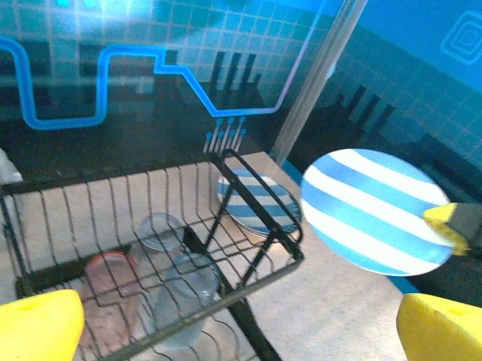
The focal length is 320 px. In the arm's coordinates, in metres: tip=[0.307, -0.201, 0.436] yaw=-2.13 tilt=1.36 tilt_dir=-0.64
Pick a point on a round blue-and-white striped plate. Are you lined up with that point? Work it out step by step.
Round blue-and-white striped plate: pixel (364, 197)
Going straight down, the gripper lands: below the image
Gap right in the image ≈ 0.228 m
Gap up in the image ≈ 0.282 m
Image right, in the arm's axes = (cos(yaw), sin(yaw)) = (cos(-2.13), sin(-2.13)) = (-0.531, -0.848)
Image up, in the arm's axes = (-sin(yaw), cos(yaw)) = (0.848, -0.531)
Move = gap right · image right + gap up · image up = 0.228 · (-0.531, -0.848) + 0.282 · (0.848, -0.531) = (0.118, -0.343) m
Target = tip + move = (0.307, -0.201) + (0.118, -0.343) = (0.425, -0.544) m
Length of the move = √(0.118² + (-0.343)²) = 0.363 m
Lined up (within 0.02 m)? 0.363 ≥ 0.02, so no
